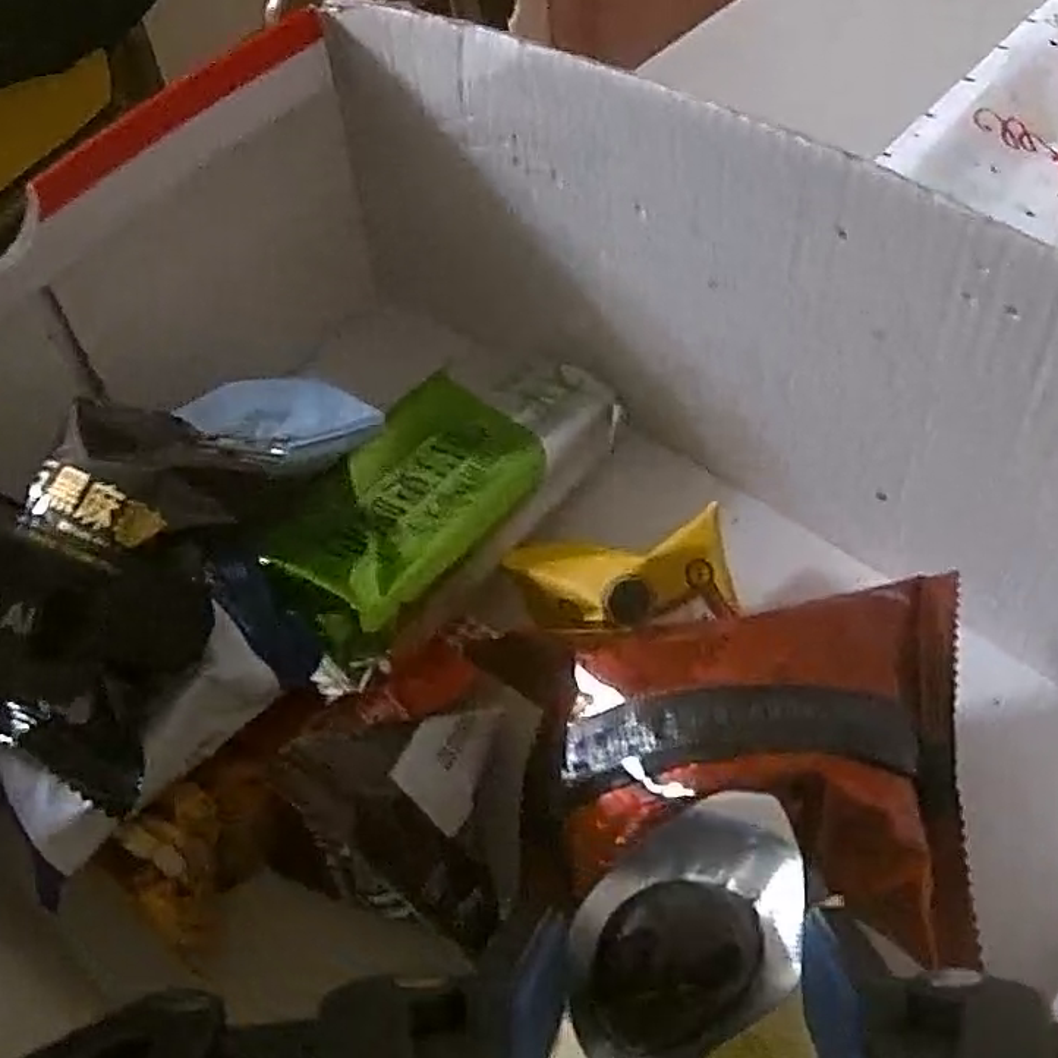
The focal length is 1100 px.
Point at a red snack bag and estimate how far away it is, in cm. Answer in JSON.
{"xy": [825, 702], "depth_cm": 18.3}
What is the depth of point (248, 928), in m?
0.211
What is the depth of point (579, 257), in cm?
24.1
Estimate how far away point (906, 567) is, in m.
0.247
